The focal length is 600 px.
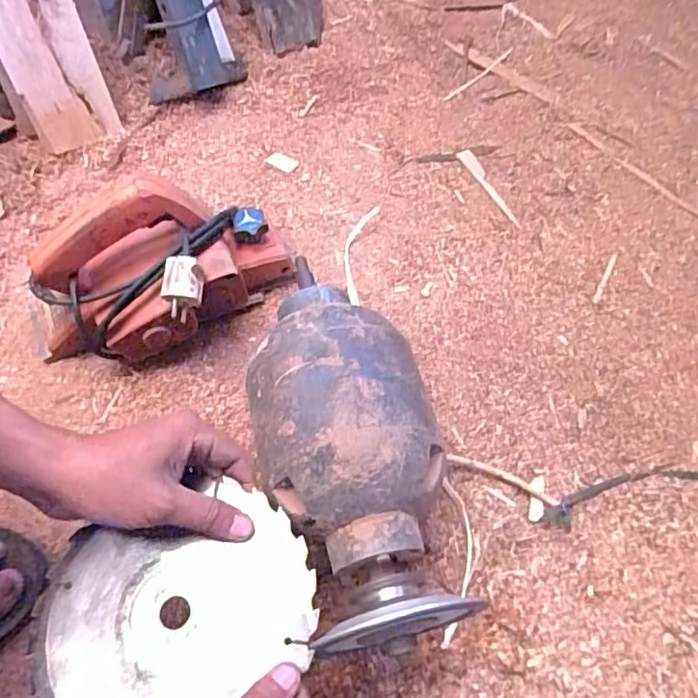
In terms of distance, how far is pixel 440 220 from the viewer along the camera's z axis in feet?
2.600

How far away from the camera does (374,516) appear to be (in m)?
0.401

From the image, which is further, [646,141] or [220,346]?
[646,141]

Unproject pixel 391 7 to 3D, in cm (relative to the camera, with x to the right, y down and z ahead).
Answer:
(7.7, -61.0, 107.9)

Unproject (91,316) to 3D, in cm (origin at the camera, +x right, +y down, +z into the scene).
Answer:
(-26.0, -3.3, 60.9)

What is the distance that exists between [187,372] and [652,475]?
0.479 m

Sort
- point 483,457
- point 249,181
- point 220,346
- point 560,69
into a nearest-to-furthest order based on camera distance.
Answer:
1. point 483,457
2. point 220,346
3. point 249,181
4. point 560,69

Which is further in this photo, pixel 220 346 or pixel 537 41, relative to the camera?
pixel 537 41

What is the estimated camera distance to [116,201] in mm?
547

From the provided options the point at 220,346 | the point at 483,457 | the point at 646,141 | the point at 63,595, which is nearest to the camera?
the point at 63,595

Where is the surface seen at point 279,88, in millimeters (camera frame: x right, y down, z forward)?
(-108, -405, 938)

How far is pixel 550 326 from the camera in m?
0.694

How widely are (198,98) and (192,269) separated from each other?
47.4 centimetres

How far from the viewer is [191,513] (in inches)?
14.75

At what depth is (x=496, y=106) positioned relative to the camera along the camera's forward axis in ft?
3.122

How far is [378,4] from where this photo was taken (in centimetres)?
106.9

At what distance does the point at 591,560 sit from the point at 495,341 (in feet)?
0.807

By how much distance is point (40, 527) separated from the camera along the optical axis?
559 millimetres

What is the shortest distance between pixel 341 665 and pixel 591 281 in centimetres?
51.5

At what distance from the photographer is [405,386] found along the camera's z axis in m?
0.431

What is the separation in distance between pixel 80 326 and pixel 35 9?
0.430 metres

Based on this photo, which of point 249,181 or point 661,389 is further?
point 249,181

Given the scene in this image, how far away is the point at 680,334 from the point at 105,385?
0.640 m
